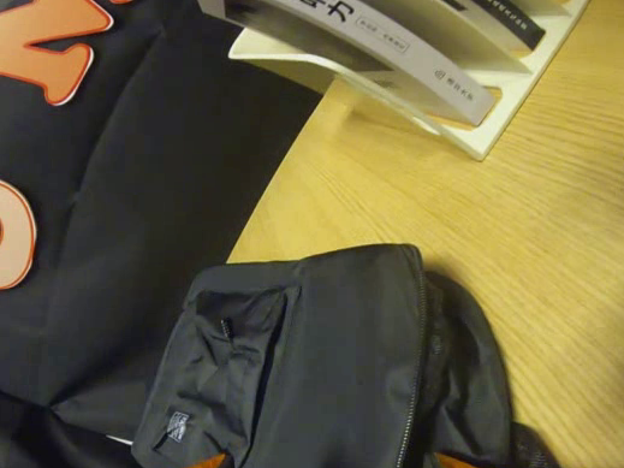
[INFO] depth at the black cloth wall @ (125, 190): 623 mm.
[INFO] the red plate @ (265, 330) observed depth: Not in the image.
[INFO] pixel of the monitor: Not in view.
